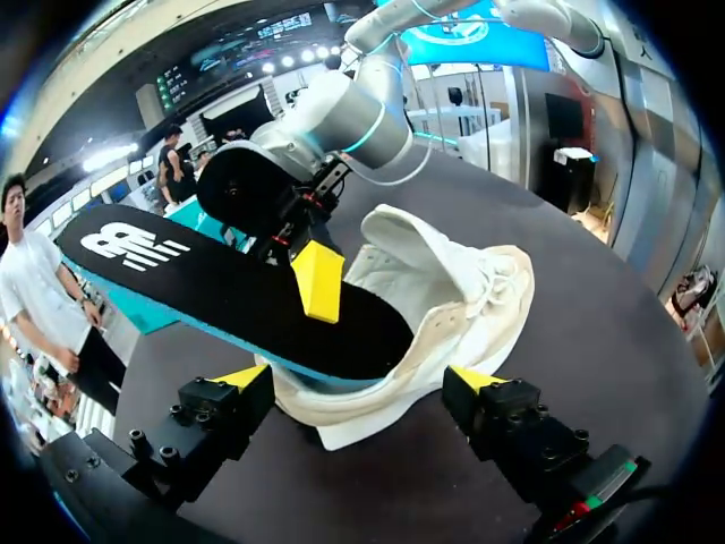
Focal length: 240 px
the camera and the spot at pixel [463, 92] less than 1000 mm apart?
No
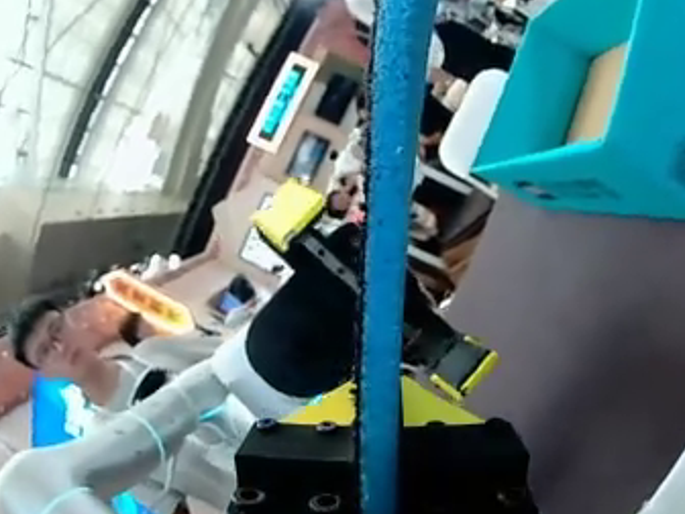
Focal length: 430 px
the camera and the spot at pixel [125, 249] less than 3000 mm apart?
No
